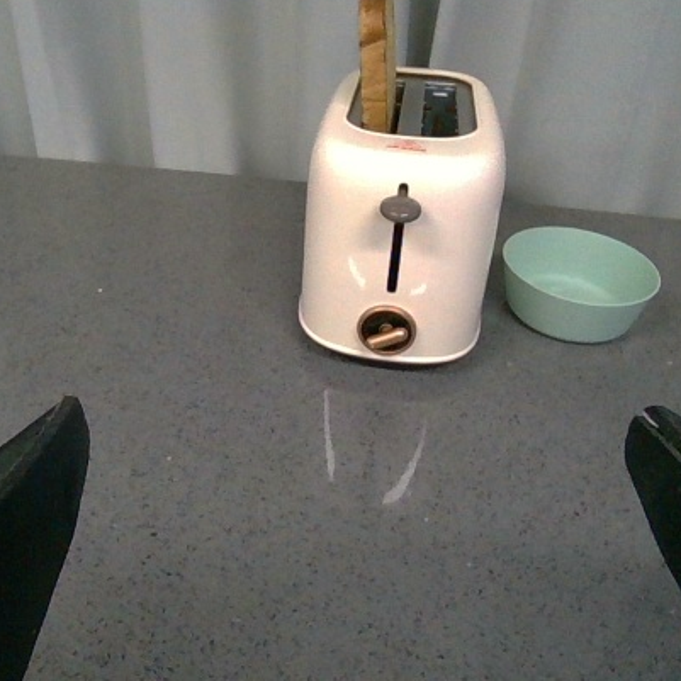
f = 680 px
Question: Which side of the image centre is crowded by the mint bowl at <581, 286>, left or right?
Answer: Right

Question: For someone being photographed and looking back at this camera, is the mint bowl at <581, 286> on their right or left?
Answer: Left

